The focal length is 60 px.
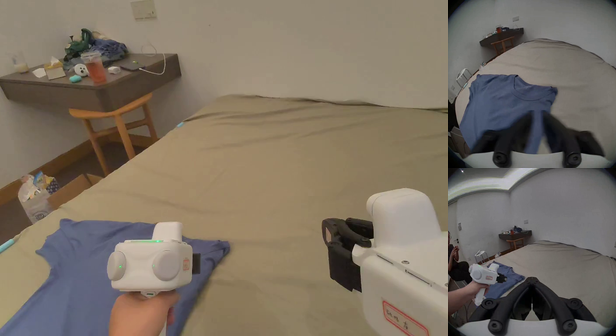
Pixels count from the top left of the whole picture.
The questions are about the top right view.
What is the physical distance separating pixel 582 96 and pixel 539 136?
223mm

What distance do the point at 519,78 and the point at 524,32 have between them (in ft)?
4.122

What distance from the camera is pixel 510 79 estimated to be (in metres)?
0.274

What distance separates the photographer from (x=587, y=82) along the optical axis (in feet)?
0.799

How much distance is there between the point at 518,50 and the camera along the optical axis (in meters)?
0.546

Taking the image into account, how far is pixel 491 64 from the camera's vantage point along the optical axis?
1.402ft

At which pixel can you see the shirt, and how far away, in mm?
(496,102), 204 mm

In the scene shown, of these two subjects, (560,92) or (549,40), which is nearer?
(560,92)

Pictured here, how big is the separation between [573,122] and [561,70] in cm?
26.6

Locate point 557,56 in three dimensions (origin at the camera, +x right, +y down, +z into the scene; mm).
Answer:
(198, -217, 428)

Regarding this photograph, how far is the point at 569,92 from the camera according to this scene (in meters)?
0.220

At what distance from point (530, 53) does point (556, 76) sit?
325mm

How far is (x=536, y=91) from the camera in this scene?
0.748 ft

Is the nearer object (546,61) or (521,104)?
(521,104)

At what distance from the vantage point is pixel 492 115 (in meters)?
0.168

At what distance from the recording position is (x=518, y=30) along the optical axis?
84.9 cm

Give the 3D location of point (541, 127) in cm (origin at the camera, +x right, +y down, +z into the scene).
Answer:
(2.3, 11.8, 14.1)

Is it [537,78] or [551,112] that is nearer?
[551,112]
